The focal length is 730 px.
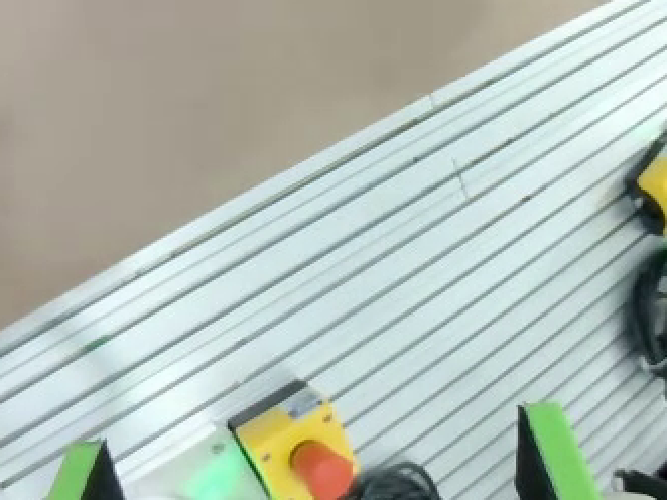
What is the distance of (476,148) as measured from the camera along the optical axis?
659 mm

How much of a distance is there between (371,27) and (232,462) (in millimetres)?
361

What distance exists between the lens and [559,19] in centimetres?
50.7

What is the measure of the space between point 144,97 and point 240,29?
0.07 meters

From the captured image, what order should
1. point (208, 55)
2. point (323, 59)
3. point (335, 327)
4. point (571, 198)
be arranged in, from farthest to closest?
point (571, 198), point (335, 327), point (323, 59), point (208, 55)

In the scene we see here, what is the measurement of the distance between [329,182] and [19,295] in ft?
0.97

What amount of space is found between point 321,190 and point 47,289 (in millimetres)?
274

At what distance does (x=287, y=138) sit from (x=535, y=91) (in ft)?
1.15

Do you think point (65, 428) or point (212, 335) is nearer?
point (65, 428)

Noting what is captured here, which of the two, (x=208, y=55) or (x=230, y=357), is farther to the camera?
(x=230, y=357)

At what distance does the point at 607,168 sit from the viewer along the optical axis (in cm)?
74.3

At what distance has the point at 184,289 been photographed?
55.6cm

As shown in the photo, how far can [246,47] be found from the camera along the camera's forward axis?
0.40 metres

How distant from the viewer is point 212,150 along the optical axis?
0.40 meters

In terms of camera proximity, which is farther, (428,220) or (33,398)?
(428,220)

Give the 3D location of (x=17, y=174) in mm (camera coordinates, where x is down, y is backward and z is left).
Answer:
(-39, -356, 164)

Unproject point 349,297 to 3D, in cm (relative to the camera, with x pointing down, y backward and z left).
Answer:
(4.0, -62.5, -1.4)

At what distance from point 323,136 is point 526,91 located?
12.60 inches

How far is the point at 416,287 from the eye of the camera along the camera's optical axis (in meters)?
0.65

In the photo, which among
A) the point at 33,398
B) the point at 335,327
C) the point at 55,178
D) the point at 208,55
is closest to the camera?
the point at 55,178

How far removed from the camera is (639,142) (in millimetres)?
760

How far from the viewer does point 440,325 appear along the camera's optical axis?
0.67 meters

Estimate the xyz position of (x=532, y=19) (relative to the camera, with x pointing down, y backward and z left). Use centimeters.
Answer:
(-16.5, -49.6, -14.4)
